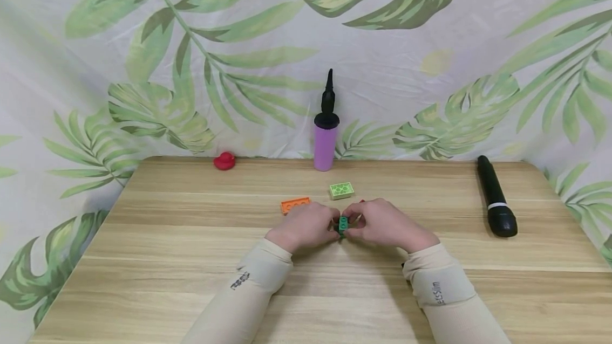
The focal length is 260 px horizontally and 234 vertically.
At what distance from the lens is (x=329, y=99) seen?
486mm

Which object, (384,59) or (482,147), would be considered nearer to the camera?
(384,59)

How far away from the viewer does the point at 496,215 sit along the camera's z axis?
527 millimetres

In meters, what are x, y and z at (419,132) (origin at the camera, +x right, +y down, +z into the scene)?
(0.249, -0.097, 0.573)

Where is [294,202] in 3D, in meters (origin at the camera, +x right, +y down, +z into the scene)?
(-0.026, 0.074, 0.574)

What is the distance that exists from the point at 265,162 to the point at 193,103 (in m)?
0.244

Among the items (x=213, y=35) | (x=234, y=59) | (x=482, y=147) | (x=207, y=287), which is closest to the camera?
(x=213, y=35)

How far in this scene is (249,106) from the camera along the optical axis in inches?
20.29

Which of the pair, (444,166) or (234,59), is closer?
(234,59)

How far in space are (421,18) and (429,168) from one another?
41.2 centimetres

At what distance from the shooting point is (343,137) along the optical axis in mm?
611

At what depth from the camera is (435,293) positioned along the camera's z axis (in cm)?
36.4

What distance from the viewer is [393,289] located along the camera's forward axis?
0.464 m

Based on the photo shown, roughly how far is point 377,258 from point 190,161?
1.681 feet

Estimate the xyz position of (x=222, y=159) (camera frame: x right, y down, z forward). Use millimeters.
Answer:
(-199, -32, 627)

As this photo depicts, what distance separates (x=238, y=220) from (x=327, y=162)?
249 mm

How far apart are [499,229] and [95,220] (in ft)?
2.779

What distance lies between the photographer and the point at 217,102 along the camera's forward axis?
1.596 feet

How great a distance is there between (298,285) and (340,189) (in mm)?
236

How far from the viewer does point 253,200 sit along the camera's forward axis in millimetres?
587

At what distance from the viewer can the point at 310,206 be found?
18.20 inches

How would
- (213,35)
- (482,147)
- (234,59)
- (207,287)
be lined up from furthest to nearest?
(482,147)
(207,287)
(234,59)
(213,35)

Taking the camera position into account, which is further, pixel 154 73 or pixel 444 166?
pixel 444 166
